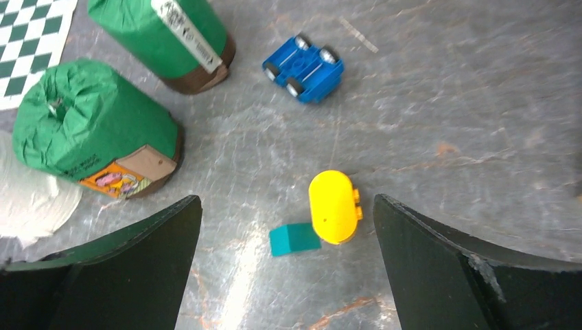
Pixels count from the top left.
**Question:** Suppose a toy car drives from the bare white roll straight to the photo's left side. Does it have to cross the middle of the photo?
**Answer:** no

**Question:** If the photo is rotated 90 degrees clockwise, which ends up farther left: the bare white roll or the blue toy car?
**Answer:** the bare white roll

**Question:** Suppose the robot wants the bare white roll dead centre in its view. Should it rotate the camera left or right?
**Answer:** left

